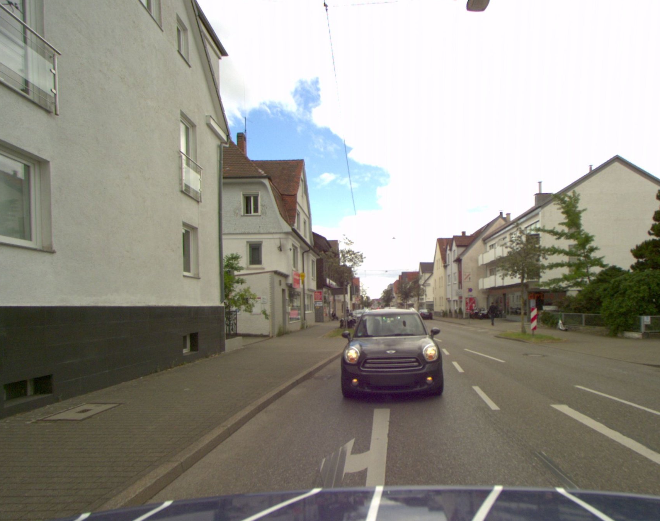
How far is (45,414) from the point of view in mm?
5630

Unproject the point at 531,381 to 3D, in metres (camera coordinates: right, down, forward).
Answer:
(4.39, 2.60, 6.81)

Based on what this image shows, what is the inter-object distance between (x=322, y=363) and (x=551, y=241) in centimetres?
2373

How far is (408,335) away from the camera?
761cm

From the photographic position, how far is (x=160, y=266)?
29.3ft

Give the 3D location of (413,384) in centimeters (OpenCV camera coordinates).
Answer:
(137, 201, 535)

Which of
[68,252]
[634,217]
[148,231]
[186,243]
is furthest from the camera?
[634,217]

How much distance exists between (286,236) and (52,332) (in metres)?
15.9

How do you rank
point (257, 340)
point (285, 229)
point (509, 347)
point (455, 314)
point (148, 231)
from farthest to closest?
point (455, 314)
point (285, 229)
point (257, 340)
point (509, 347)
point (148, 231)

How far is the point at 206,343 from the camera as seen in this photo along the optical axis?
10843 millimetres

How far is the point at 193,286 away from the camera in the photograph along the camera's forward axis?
10371mm

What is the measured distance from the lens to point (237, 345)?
1330 cm

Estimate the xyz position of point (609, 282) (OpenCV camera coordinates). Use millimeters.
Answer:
(13314, 966, 14962)

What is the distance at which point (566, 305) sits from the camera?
1936 centimetres

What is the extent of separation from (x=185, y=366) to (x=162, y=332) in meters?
1.38

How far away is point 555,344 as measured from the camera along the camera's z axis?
1303cm

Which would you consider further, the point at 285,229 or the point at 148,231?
the point at 285,229

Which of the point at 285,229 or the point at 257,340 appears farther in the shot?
the point at 285,229

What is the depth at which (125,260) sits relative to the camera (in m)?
7.81

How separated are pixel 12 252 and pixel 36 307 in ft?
2.67

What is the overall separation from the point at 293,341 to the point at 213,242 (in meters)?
7.06

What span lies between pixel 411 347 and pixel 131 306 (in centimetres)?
579

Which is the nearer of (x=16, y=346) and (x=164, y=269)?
(x=16, y=346)
